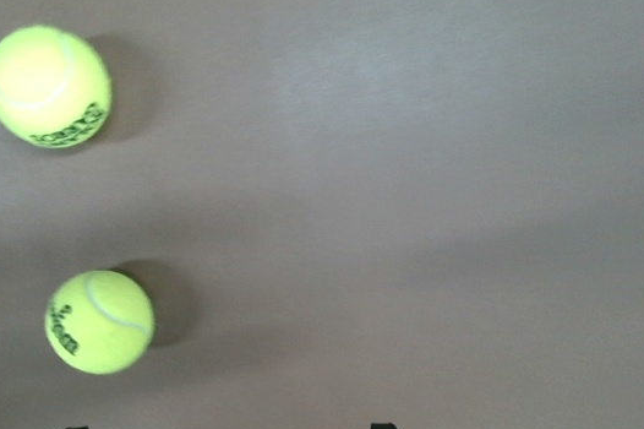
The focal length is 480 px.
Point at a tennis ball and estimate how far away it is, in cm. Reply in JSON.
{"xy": [45, 80], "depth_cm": 25.2}
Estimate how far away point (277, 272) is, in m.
0.337
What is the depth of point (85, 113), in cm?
26.9
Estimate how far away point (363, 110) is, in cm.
31.3
